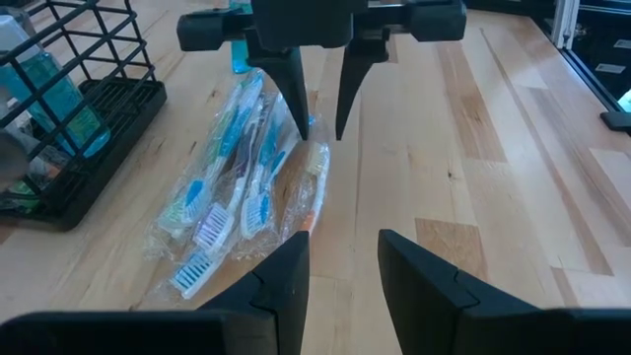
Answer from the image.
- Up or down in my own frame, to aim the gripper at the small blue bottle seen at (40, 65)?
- Up.
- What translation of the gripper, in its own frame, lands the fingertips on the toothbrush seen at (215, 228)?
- 6.9 cm to the left, 3.2 cm down, 6.5 cm forward.
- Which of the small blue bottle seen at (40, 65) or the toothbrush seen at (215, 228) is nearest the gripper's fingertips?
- The toothbrush.
